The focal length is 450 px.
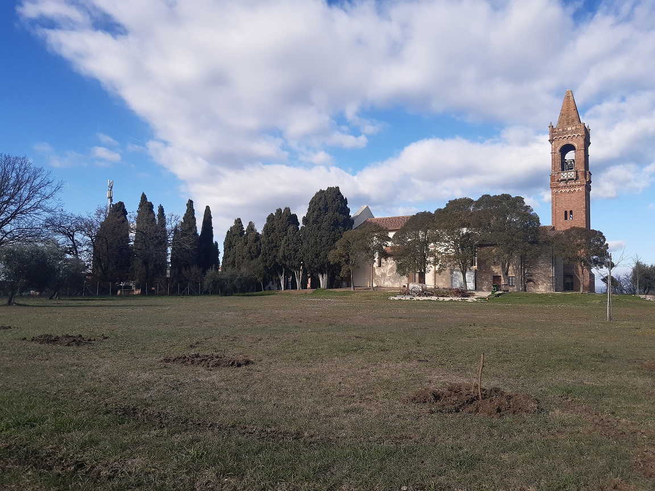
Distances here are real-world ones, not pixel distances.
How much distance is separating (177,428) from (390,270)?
5829 centimetres

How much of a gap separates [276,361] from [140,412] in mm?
4334

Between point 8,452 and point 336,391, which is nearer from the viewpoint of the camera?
point 8,452

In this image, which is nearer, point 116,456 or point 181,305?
point 116,456

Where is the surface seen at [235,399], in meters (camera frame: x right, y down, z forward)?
(-1.44, 2.42, 7.02)

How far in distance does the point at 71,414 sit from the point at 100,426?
0.72 meters

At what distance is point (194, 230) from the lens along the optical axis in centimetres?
6575

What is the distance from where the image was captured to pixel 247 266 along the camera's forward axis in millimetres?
61375

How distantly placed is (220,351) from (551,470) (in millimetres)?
8780

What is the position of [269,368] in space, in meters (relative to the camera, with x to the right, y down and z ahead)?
(-1.23, 2.60, 9.46)

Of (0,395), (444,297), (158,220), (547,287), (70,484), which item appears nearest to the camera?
(70,484)

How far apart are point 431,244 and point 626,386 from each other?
44320mm

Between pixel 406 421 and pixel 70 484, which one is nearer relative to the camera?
pixel 70 484

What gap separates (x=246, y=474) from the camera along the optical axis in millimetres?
4219

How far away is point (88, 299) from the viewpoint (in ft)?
140

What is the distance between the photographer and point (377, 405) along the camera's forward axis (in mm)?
6812

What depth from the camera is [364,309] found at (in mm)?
29438

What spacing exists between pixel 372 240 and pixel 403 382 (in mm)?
44364

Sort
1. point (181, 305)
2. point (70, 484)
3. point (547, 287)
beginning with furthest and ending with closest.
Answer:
point (547, 287) → point (181, 305) → point (70, 484)

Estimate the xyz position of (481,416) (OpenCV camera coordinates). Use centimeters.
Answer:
(214, 238, 625)

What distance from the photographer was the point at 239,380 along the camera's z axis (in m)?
8.38

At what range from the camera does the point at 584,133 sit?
5647cm

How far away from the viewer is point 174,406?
6555 mm
